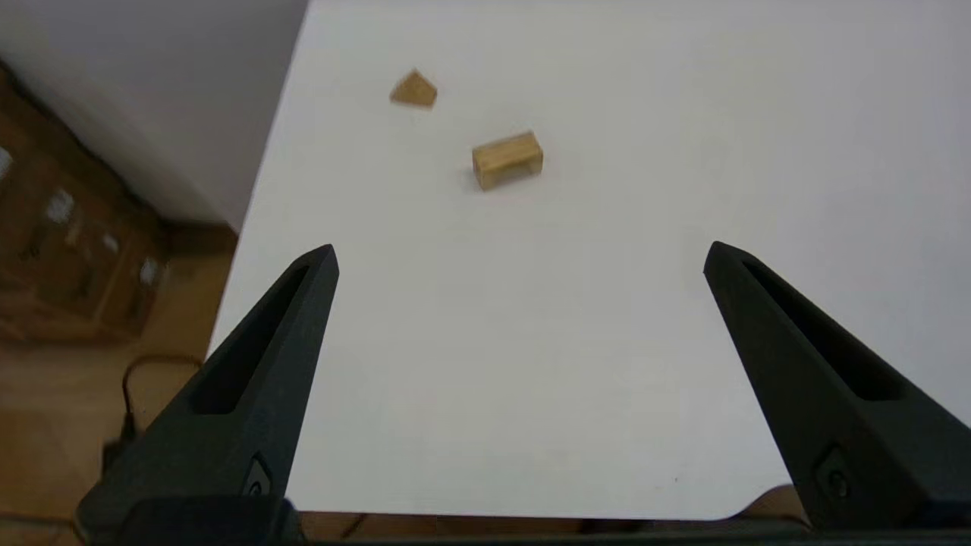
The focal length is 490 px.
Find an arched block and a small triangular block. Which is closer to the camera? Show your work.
Arched block: at (507, 158), depth ~ 44.1 cm
Small triangular block: at (413, 88), depth ~ 51.5 cm
Comparison: 44.1 < 51.5
Answer: arched block
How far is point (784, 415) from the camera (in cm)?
9.2
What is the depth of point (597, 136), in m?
0.490
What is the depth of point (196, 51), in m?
0.711
